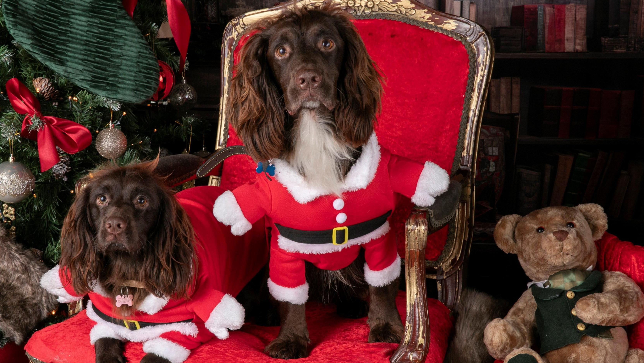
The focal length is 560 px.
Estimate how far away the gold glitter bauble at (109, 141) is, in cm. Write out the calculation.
Edges: (112, 126), (112, 159)
Actual size ~ 12.5 cm
Size in pixels = 159 - 126 = 33 px
Distance from the camera = focal length * actual size / size in pixels = 560 * 12.5 / 33 = 212.1 cm
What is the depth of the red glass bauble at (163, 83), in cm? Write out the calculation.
Edges: (163, 61), (155, 101)
Actual size ~ 17.3 cm
Size in pixels = sqrt((163 - 155)**2 + (101 - 61)**2) = 41 px
Distance from the camera = focal length * actual size / size in pixels = 560 * 17.3 / 41 = 236.3 cm
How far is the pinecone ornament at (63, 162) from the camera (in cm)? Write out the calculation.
Edges: (63, 150), (56, 178)
Actual size ~ 11.5 cm
Size in pixels = sqrt((63 - 56)**2 + (178 - 150)**2) = 29 px
Distance from the camera = focal length * actual size / size in pixels = 560 * 11.5 / 29 = 222.1 cm
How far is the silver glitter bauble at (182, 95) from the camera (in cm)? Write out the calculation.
Edges: (192, 86), (173, 107)
Actual size ~ 13.1 cm
Size in pixels = sqrt((192 - 173)**2 + (107 - 86)**2) = 28 px
Distance from the camera = focal length * actual size / size in pixels = 560 * 13.1 / 28 = 262.0 cm
